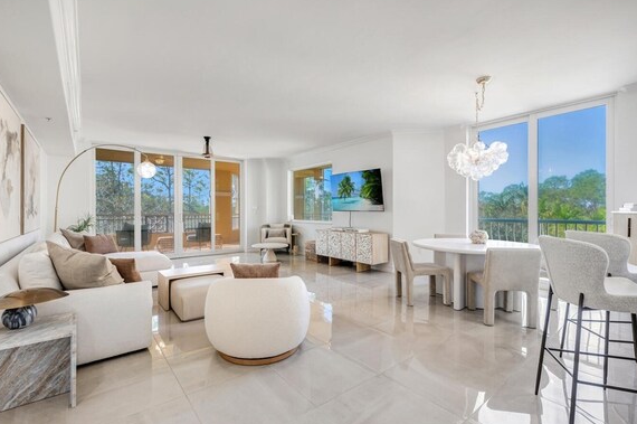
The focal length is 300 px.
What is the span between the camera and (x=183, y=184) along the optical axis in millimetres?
7145

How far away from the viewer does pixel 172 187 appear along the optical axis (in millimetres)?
6966

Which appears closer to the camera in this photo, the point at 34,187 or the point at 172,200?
the point at 34,187

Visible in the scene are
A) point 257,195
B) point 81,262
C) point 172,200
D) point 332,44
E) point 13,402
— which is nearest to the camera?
point 13,402

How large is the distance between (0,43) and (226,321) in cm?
233

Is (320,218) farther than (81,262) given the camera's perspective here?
Yes

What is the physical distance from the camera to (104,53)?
265cm

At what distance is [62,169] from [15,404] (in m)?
5.26

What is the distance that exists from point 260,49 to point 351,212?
4220mm

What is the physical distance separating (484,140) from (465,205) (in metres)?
1.16

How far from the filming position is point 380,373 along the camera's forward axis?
2.16 m

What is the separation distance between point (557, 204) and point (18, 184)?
6.69m

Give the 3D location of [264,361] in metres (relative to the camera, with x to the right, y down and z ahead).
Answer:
(-0.42, 1.14, 2.23)

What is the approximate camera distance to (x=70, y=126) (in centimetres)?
367

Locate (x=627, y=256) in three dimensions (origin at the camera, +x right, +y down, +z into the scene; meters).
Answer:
(2.41, 0.35, 2.43)

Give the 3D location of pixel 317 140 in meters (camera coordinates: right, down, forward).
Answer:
(-0.03, -1.47, 6.24)

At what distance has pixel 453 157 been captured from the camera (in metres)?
3.82

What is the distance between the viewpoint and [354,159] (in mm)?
6371

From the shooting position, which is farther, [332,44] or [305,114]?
[305,114]

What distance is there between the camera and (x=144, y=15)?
2.19m

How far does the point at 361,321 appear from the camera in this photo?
3.15m

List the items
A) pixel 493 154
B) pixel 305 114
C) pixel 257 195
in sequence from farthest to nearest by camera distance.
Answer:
pixel 257 195 > pixel 305 114 > pixel 493 154

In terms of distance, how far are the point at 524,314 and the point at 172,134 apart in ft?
19.9
